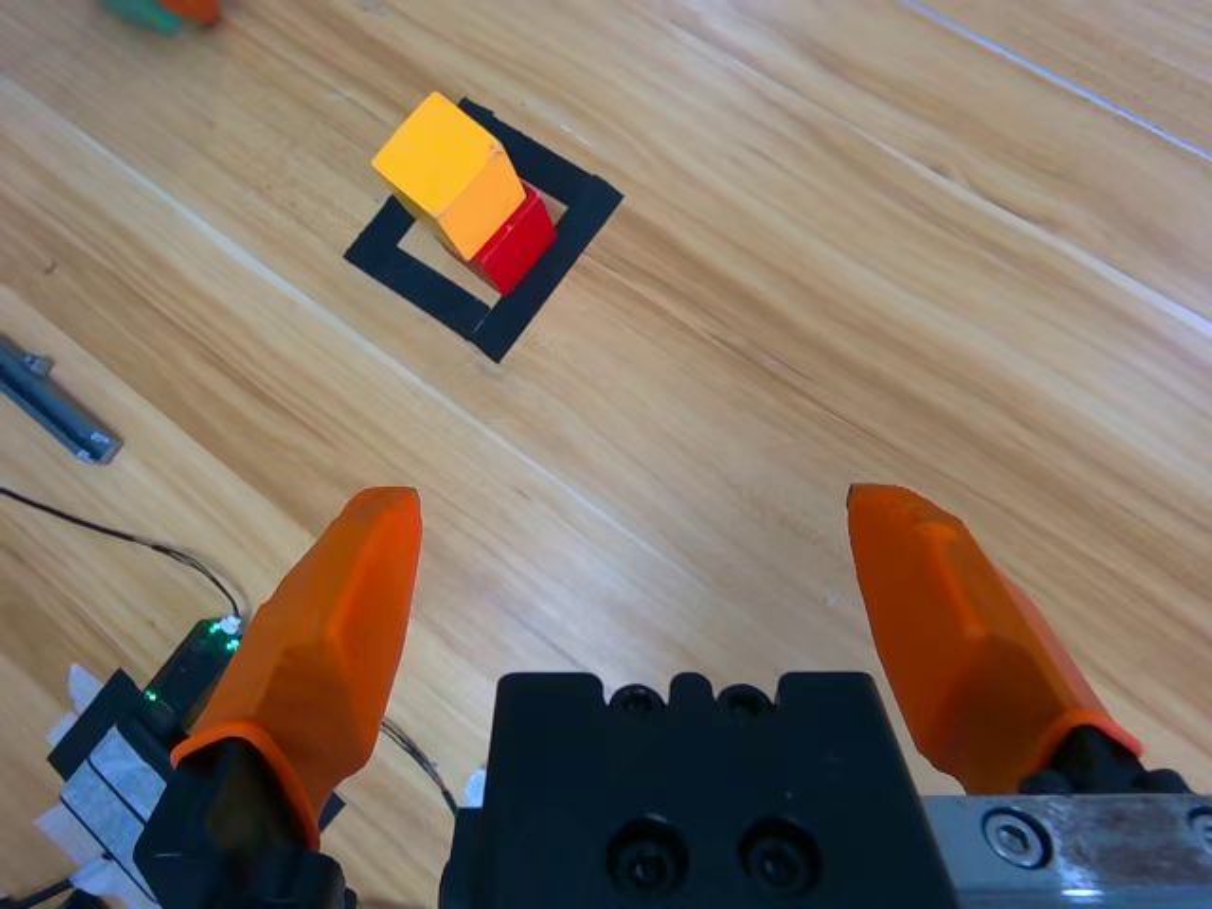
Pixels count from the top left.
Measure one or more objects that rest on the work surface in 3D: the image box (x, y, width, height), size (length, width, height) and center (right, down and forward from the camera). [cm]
- red cube: [470, 184, 87, 111], [4.2, 0.9, 4.2], [-4.0, -9.4, 34.2] cm

